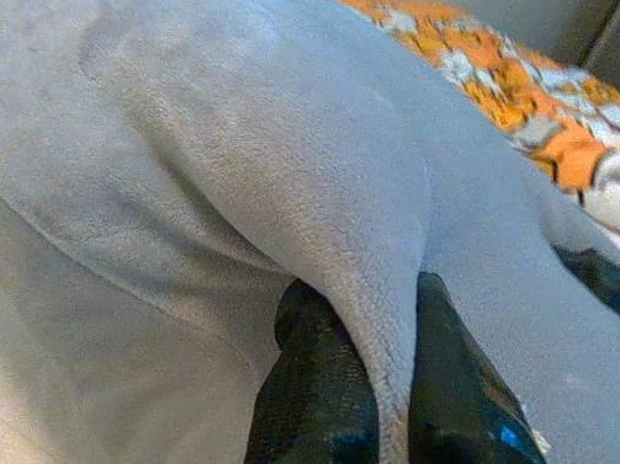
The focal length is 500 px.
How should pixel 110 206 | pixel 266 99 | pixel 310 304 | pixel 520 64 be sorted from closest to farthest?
pixel 310 304 < pixel 266 99 < pixel 110 206 < pixel 520 64

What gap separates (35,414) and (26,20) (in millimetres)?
197

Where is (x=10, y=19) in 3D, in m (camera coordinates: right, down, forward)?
(-0.094, -0.067, 0.167)

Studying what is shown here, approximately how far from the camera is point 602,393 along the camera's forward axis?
0.11 m

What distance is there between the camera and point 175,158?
0.346 ft

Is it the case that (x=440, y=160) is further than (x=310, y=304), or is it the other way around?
(x=440, y=160)

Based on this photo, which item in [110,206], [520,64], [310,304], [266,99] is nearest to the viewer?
[310,304]

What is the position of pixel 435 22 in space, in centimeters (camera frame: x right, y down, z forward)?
(27.1, -44.9, 111.2)

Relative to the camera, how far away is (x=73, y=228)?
12.5 centimetres

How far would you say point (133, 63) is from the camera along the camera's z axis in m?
0.12

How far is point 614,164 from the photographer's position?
63.8 centimetres

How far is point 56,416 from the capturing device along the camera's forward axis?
0.863ft

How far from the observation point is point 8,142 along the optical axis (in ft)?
0.45

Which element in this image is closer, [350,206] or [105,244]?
[350,206]

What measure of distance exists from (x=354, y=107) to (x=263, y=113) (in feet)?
0.06

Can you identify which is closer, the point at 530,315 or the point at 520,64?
the point at 530,315

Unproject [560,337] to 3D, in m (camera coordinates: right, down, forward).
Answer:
(0.059, 0.025, 0.118)

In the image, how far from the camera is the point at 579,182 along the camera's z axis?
24.83 inches

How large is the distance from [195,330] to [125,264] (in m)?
0.02

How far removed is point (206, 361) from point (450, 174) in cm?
8.1

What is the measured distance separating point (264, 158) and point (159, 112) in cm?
3.5

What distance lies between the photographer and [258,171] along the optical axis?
0.280ft

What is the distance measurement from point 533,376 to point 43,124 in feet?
0.42
